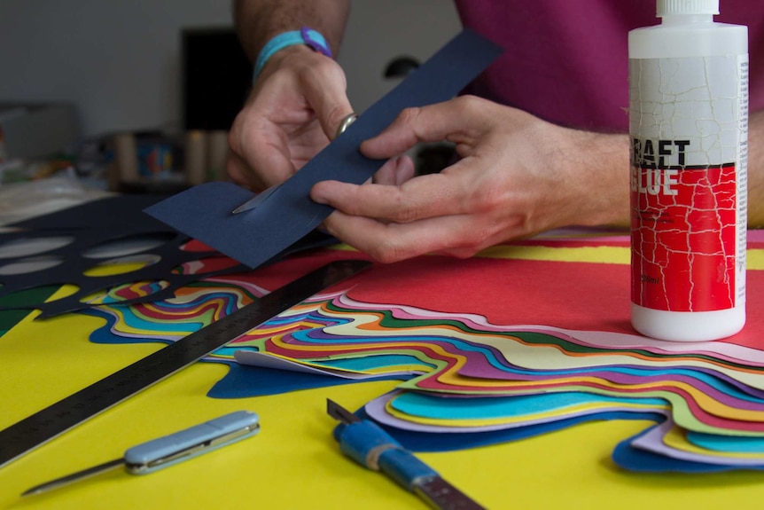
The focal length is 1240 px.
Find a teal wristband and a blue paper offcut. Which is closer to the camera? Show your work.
Teal wristband: pixel (291, 41), depth ≈ 89.6 cm
Blue paper offcut: pixel (325, 165), depth ≈ 71.8 cm
Comparison: 71.8 < 89.6
Closer to the camera: blue paper offcut
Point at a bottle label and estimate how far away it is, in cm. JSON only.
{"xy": [688, 181], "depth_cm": 56.9}
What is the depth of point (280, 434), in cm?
54.1
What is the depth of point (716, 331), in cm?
58.4
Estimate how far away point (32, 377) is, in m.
0.612
